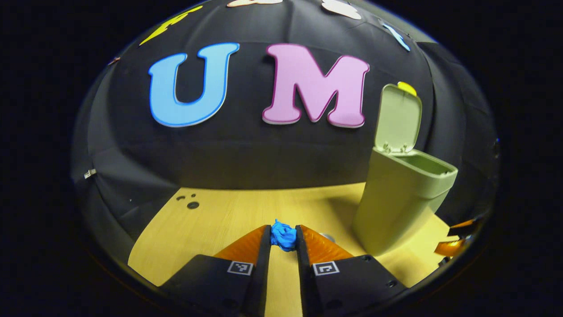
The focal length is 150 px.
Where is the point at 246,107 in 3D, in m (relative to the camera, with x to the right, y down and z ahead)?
(-0.101, -0.171, 0.385)

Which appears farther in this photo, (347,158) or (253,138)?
(347,158)

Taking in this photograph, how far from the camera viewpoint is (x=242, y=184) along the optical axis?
0.525m

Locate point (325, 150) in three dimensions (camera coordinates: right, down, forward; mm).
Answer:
(155, -33, 487)

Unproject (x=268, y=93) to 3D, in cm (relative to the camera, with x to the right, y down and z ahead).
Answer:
(-3.7, -21.8, 37.9)

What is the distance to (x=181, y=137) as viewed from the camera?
0.382 metres

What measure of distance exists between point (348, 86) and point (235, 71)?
366 millimetres

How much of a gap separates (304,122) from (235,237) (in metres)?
0.442

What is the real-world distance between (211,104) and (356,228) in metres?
0.611

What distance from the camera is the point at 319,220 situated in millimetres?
415

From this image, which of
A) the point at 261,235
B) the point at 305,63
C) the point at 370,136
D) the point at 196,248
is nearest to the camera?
the point at 261,235

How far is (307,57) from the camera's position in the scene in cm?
33.9

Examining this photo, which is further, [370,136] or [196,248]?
[370,136]

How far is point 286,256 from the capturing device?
10.94 inches

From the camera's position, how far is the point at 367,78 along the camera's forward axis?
37.9cm

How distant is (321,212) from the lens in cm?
45.7

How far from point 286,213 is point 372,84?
0.628 m

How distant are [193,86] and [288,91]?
0.290 m

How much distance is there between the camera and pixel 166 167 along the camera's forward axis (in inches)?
16.68

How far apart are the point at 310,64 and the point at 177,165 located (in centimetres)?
60.4

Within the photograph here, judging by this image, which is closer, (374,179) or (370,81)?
(374,179)

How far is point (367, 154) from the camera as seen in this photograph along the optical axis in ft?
1.670

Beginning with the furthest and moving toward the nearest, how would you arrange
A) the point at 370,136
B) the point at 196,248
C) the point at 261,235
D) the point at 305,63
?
the point at 370,136
the point at 305,63
the point at 196,248
the point at 261,235
